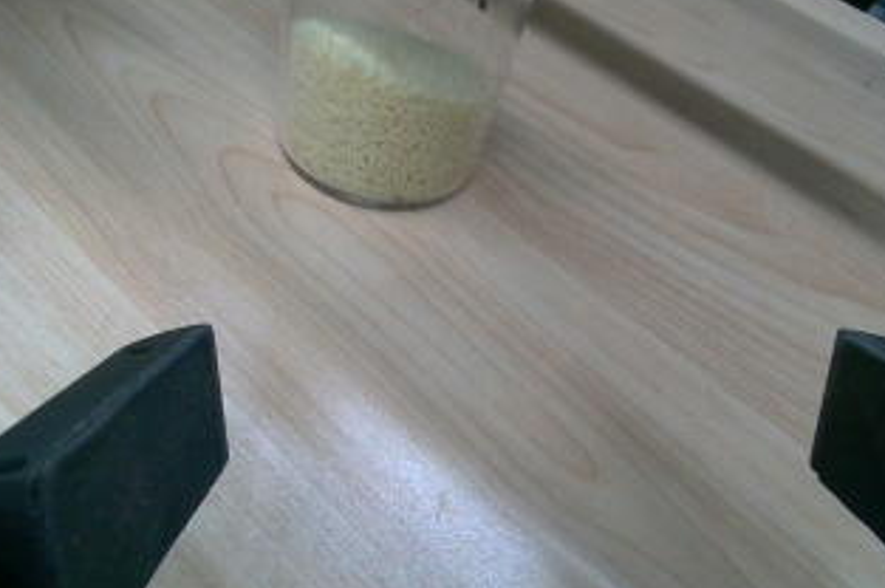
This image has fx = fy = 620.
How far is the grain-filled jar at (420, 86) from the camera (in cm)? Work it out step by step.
True size ≈ 5.5 cm
Edge pixels: (281, 86), (501, 86)
Size in pixels = 501 - 281 = 220 px
Distance from the camera = focal length · true size / size in pixels = 620 · 5.5 / 220 = 15.5 cm
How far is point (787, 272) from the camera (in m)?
0.193
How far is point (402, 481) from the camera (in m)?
0.117
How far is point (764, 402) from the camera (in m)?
0.155
